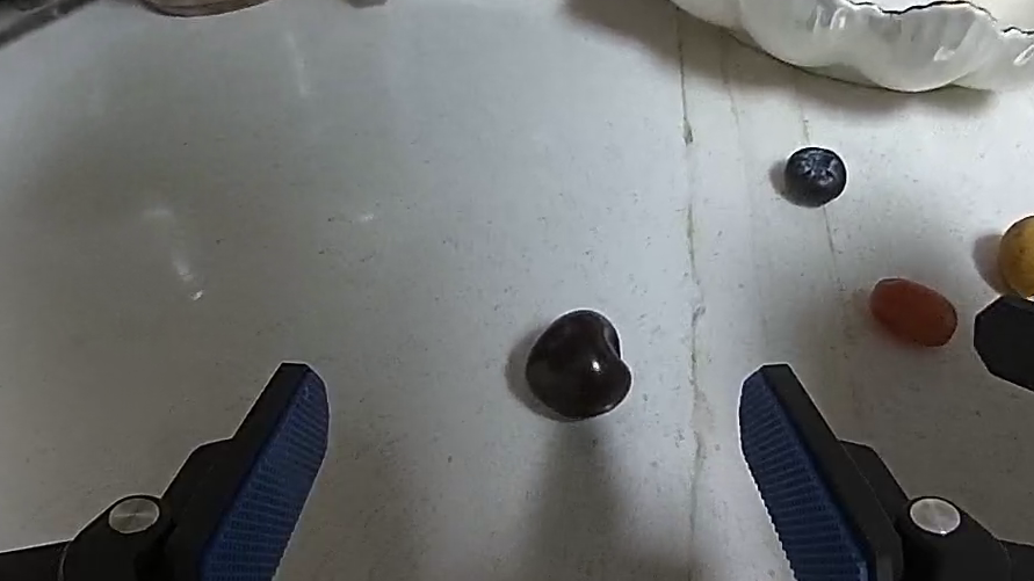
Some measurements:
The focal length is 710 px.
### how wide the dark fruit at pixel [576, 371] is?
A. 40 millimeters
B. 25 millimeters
B

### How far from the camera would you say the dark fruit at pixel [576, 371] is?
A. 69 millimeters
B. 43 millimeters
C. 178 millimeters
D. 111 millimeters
C

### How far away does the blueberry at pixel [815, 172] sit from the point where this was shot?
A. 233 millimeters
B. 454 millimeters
A

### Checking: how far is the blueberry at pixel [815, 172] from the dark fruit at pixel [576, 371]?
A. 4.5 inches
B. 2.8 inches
A

